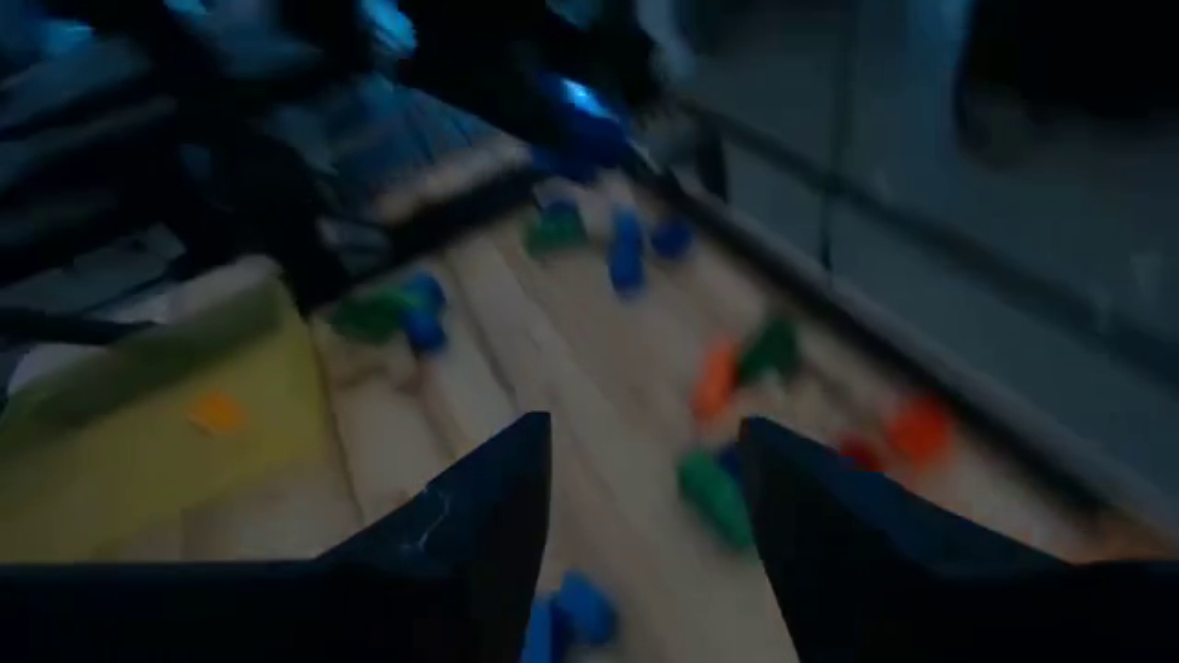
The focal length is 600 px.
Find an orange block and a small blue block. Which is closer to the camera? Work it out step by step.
Orange block: at (719, 376), depth: about 43.4 cm
Small blue block: at (419, 321), depth: about 54.8 cm
Comparison: 43.4 < 54.8
Closer to the camera: orange block
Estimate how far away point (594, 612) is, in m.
0.336
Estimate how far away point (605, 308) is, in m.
0.556
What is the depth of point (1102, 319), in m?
1.428
